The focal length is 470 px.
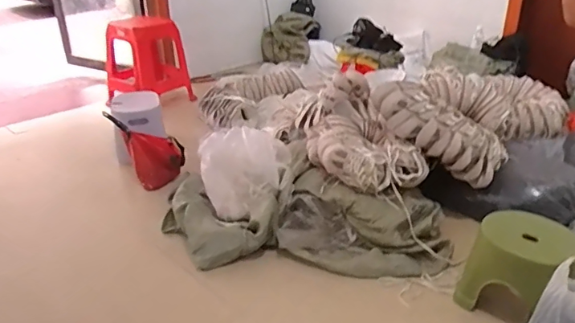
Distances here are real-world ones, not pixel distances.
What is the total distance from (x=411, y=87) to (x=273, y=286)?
873 mm

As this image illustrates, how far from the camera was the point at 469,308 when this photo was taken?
133.7 cm

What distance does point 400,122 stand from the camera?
1656mm

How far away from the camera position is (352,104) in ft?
6.264

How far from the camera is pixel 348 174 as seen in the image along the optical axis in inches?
62.68

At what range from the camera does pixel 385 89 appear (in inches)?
65.86

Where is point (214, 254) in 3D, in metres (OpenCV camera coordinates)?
(-0.237, 0.299, 1.528)

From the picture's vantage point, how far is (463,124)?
5.426 feet

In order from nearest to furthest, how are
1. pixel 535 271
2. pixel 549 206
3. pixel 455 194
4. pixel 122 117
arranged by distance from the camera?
pixel 535 271 → pixel 549 206 → pixel 455 194 → pixel 122 117

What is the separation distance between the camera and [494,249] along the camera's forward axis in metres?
1.318

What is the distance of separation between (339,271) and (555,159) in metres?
1.133

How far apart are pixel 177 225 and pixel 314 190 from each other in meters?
0.512

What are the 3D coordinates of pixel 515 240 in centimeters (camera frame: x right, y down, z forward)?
(63.4, 22.0, 129.9)

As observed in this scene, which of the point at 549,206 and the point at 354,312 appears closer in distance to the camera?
the point at 354,312

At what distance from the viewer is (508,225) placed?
51.87 inches

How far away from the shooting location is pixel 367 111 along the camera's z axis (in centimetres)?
190.9

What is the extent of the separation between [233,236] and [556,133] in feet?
4.693

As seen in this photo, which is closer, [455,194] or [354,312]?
[354,312]

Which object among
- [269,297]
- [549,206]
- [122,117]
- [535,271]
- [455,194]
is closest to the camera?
[535,271]

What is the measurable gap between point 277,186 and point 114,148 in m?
1.092

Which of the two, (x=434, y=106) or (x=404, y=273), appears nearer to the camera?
(x=404, y=273)

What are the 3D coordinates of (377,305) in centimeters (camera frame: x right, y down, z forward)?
(26.2, 42.1, 137.8)

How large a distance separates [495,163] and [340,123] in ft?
1.913
